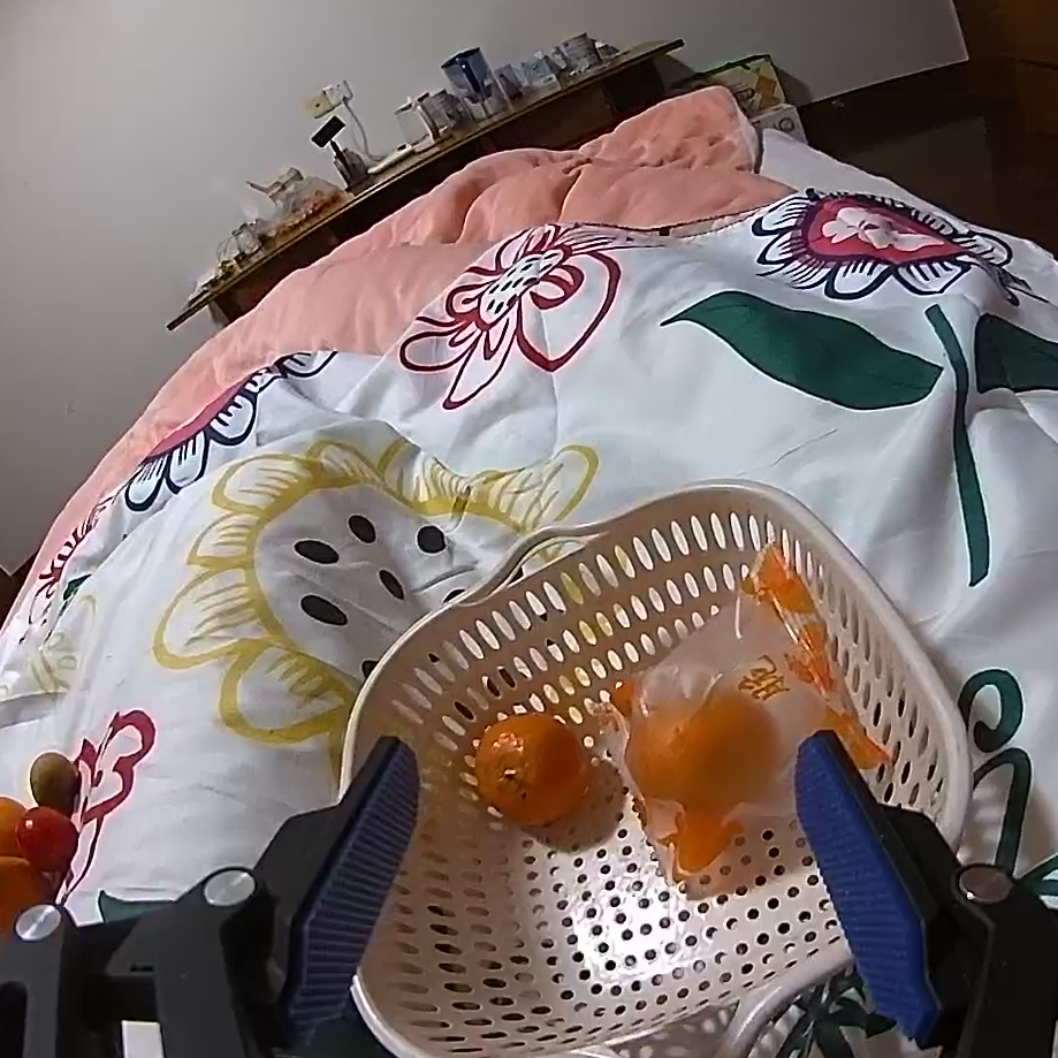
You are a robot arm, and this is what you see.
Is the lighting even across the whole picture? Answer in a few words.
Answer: No, the upper right corner is darker
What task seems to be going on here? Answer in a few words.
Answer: Moving fruit into or out of a basket
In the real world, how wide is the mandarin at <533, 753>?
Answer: About 4.2 centimeters.
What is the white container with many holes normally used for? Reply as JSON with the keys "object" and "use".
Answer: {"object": "white perforated basket", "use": "holding, washing or draining food such as fruit"}
